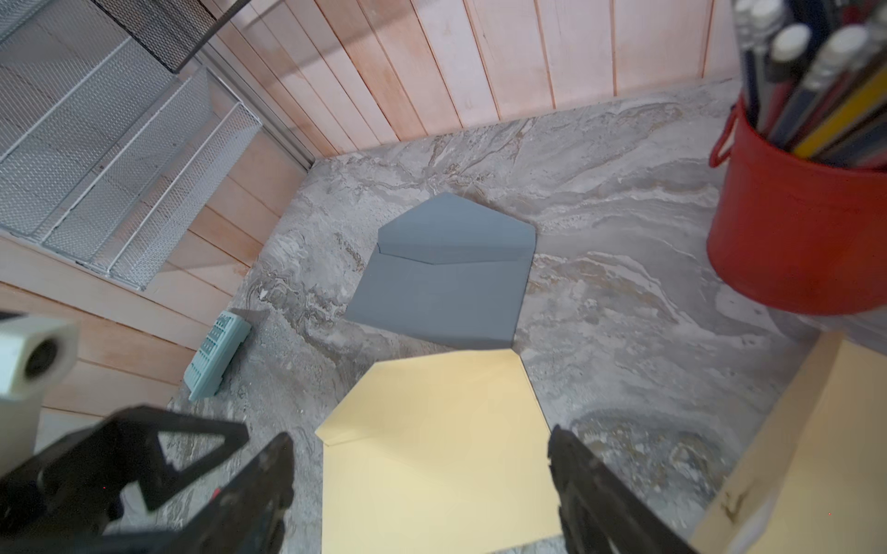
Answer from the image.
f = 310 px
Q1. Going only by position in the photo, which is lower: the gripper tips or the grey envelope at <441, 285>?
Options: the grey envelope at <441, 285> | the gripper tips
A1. the gripper tips

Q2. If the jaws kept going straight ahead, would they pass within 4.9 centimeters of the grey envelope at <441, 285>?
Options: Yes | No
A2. No

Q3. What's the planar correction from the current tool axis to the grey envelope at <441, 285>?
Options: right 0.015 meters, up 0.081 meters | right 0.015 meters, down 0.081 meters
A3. right 0.015 meters, down 0.081 meters

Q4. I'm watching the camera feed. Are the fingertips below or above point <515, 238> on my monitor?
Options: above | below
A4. below

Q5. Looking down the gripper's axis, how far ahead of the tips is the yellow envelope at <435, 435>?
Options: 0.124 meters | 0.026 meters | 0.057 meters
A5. 0.124 meters

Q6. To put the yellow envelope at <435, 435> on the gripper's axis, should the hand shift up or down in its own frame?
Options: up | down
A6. down

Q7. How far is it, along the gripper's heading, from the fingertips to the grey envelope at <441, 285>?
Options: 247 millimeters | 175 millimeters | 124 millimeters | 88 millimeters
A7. 247 millimeters

